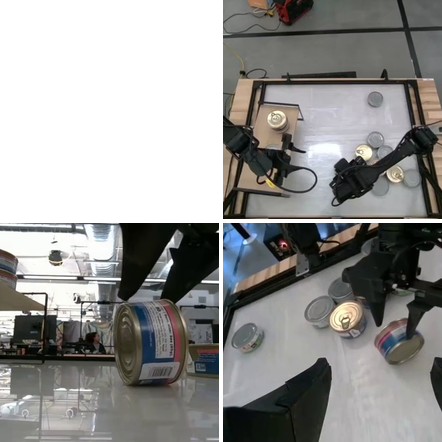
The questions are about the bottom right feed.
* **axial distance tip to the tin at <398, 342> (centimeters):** 20.6
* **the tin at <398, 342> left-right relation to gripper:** right
